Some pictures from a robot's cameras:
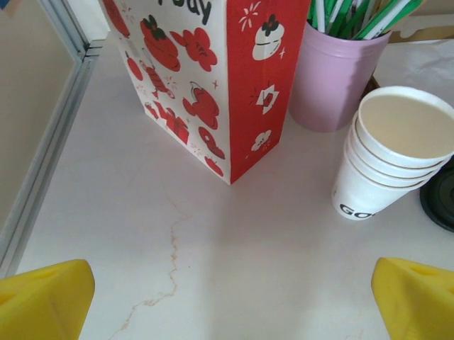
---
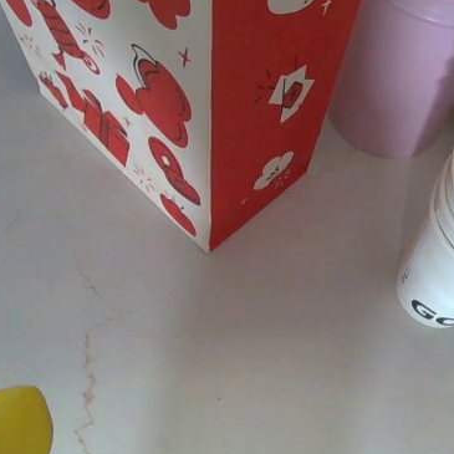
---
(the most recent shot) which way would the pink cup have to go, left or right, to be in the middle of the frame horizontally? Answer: Left
